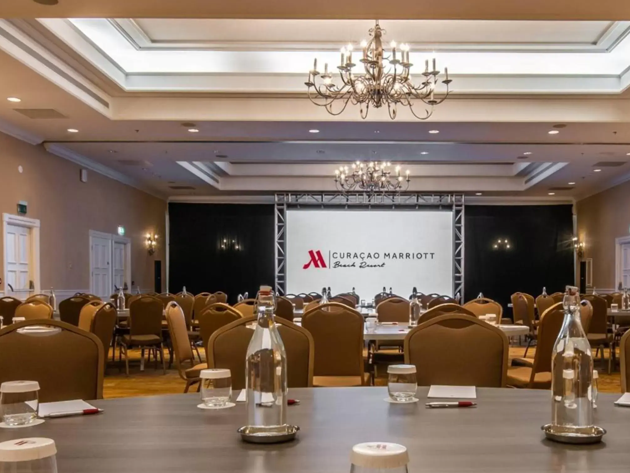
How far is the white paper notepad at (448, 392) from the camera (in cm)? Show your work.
Edge pixels: (428, 392), (476, 393)
True size: about 14.3 cm
Apparent size = sqrt((476 - 428)^2 + (393 - 392)^2) = 48 px
Focal length: about 690 px
Depth = focal length * true size / apparent size = 690 * 14.3 / 48 = 205.6 cm
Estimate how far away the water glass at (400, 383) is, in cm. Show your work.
Edge pixels: (402, 364), (402, 403)
True size: about 10.9 cm
Apparent size = 403 - 364 = 39 px
Depth = focal length * true size / apparent size = 690 * 10.9 / 39 = 192.8 cm
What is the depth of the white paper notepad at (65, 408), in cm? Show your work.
Edge pixels: (38, 416), (98, 409)
True size: about 15.9 cm
Apparent size = sqrt((98 - 38)^2 + (416 - 409)^2) = 60 px
Depth = focal length * true size / apparent size = 690 * 15.9 / 60 = 182.8 cm
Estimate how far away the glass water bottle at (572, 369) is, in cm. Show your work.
Edge pixels: (572, 286), (572, 432)
True size: about 31.1 cm
Apparent size = 432 - 286 = 146 px
Depth = focal length * true size / apparent size = 690 * 31.1 / 146 = 147.0 cm
